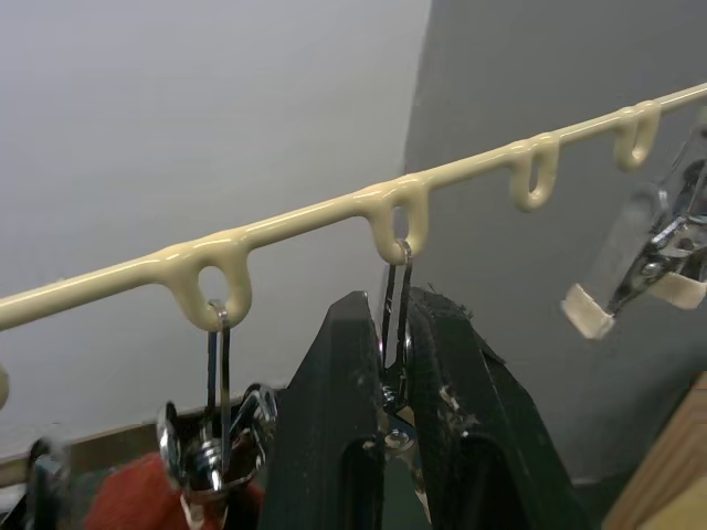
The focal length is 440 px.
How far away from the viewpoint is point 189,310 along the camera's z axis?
9.5 cm

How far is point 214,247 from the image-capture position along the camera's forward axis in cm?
9.4

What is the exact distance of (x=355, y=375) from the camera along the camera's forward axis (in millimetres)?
69

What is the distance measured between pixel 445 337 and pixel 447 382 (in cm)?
1.1

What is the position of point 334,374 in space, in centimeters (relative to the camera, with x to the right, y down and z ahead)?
(-0.2, 1.8, 7.0)

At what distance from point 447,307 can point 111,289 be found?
69 mm

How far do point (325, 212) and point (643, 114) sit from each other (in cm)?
11.2

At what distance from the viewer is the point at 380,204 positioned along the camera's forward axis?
0.101 metres

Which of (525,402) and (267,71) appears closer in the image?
(525,402)

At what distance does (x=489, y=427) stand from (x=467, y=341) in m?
0.019

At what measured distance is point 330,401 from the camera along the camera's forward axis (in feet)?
0.214

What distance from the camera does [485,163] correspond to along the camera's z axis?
11.3 cm

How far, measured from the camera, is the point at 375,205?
10.1 centimetres

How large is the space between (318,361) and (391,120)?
702 millimetres

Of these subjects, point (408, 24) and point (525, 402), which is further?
point (408, 24)

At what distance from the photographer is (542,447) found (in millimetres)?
62

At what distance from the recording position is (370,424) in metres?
0.061

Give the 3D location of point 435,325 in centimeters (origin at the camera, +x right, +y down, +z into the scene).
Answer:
(1.7, 1.2, 8.1)

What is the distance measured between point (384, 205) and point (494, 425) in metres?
0.056

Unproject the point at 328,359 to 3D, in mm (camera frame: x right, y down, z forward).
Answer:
(-3, 16, 74)
